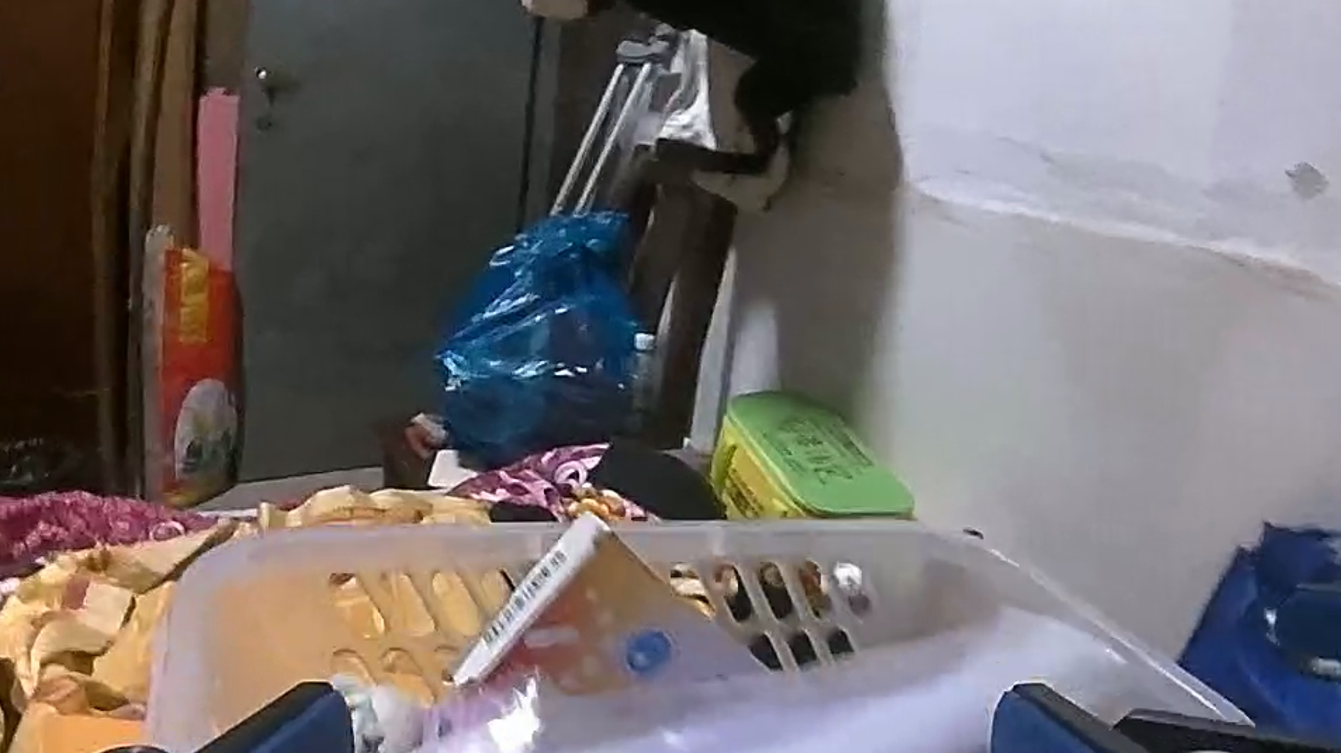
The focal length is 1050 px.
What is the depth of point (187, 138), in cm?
226.7
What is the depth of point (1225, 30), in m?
0.798
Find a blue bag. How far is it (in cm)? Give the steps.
Location: (541, 351)
Opposite edges: (440, 350), (637, 329)
Size in pixels = √((637 - 440)² + (350 - 329)²) = 198 px
Physical size ≈ 30.7 cm
Depth = focal length · physical size / size in pixels = 1050 · 30.7 / 198 = 162.8 cm
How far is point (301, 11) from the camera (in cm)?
224.6
